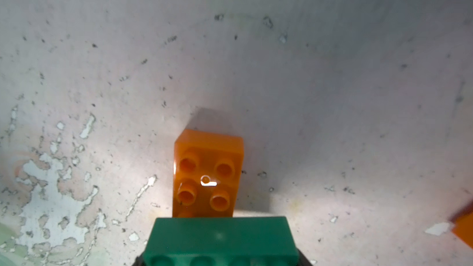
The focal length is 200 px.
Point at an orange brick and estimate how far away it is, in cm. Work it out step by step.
Position in the image: (208, 156)
Edges: (173, 172), (240, 175)
Size in the image = √((240 − 173)² + (175 − 172)²) = 67 px
True size ≈ 2.9 cm
Depth = focal length × true size ÷ size in the image = 200 × 2.9 ÷ 67 = 8.7 cm
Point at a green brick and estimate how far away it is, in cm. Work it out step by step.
Position in the image: (210, 259)
Edges: (145, 262), (296, 262)
Size in the image = 296 − 145 = 151 px
True size ≈ 5.9 cm
Depth = focal length × true size ÷ size in the image = 200 × 5.9 ÷ 151 = 7.8 cm
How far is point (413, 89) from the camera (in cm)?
9.0
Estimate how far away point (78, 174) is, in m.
0.126
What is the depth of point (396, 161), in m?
0.103
